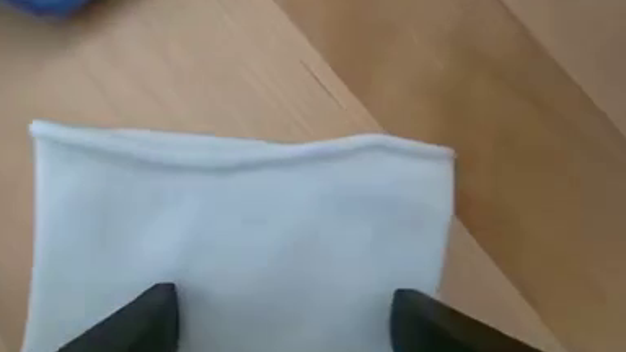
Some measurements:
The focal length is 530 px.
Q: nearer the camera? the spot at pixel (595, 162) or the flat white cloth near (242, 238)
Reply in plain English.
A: Should be the flat white cloth near (242, 238).
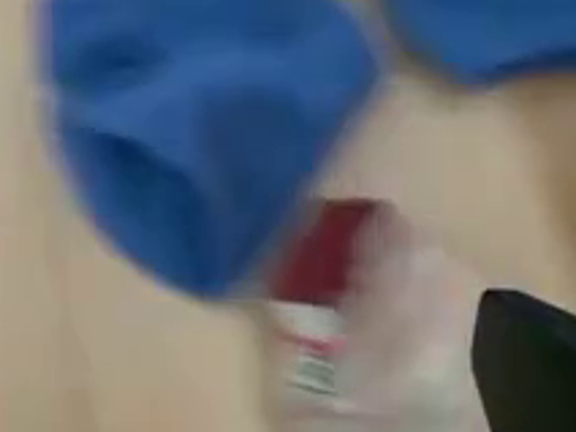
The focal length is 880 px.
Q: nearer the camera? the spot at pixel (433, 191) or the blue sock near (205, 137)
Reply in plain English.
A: Should be the blue sock near (205, 137).
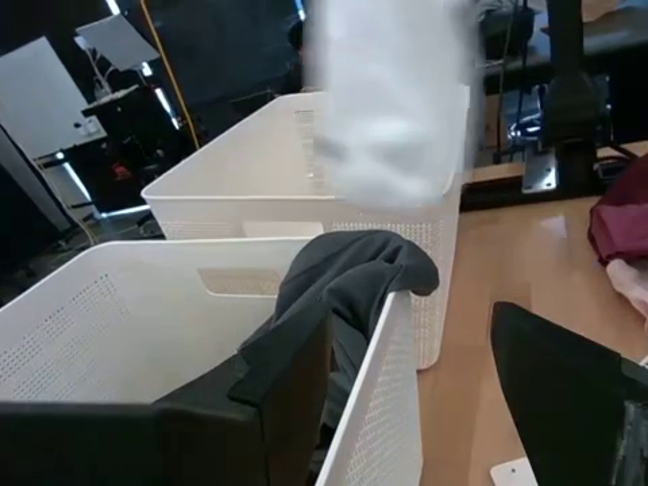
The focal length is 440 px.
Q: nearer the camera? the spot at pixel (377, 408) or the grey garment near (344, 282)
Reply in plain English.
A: Should be the spot at pixel (377, 408).
